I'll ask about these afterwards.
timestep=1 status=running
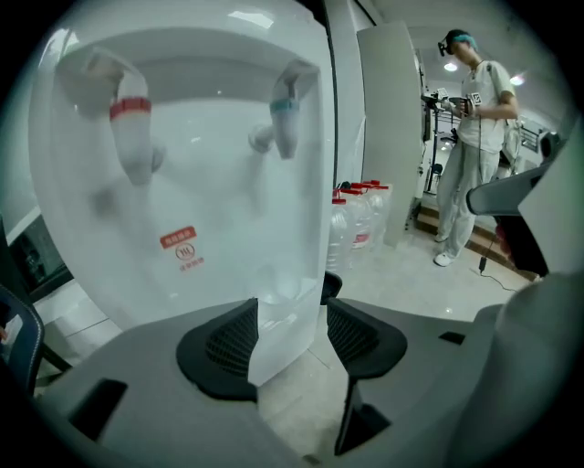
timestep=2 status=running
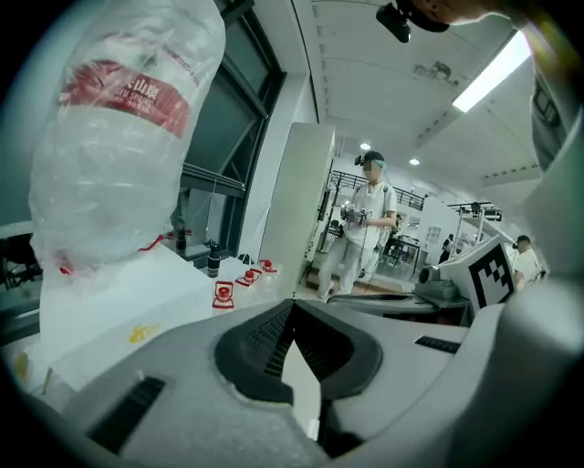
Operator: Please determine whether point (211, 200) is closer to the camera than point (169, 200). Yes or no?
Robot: no
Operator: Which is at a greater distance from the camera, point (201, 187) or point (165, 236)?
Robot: Point (165, 236) is more distant.
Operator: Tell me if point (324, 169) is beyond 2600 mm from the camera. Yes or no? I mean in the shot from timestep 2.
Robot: no
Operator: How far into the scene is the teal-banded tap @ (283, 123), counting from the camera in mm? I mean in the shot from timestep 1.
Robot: I'd estimate 93 mm.
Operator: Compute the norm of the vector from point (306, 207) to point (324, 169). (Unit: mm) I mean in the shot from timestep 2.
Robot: Around 366 mm, point to point.
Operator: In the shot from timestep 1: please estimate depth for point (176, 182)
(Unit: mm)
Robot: Somewhere near 96 mm.
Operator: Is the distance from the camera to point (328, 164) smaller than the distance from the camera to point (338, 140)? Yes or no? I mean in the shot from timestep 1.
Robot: yes
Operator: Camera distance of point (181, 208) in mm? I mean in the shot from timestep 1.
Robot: Close to 106 mm.
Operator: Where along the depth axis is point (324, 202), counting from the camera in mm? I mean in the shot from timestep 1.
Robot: That's 191 mm.
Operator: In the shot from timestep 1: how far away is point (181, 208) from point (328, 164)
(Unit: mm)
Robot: ~176 mm
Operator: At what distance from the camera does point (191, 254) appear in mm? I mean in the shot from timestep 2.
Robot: Maybe 1065 mm.
